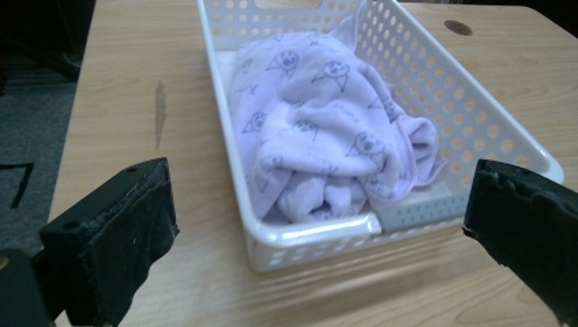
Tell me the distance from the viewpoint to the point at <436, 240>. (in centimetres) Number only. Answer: 24.0
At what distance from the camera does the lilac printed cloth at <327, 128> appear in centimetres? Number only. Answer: 22.2
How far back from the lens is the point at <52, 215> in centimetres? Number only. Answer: 20.5
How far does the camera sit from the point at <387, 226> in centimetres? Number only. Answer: 14.6
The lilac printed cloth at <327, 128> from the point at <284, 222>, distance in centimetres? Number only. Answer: 7.6
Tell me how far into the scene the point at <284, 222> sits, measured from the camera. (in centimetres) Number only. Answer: 21.2
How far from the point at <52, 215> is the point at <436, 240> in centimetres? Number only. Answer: 28.9
